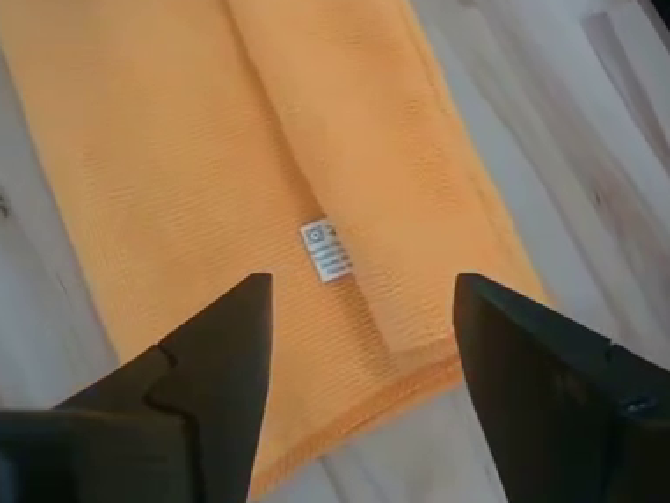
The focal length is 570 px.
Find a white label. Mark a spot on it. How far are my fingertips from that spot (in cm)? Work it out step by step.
Where the fingertips would meet: at (366, 293), depth ≈ 10.9 cm
White label: at (324, 248), depth ≈ 19.1 cm
Ahead = object depth − fingertip depth = 19.1 − 10.9 = 8.2 cm
Right of the fingertips ≈ -0.6 cm
Down from the fingertips ≈ -0.1 cm
Straight-line distance = √(ahead² + right² + down²) = √(8.2² + (-0.6)² + (-0.1)²) = 8.2 cm
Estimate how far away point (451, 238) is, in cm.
19.1
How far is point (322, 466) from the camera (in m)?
0.187
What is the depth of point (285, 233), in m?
0.194
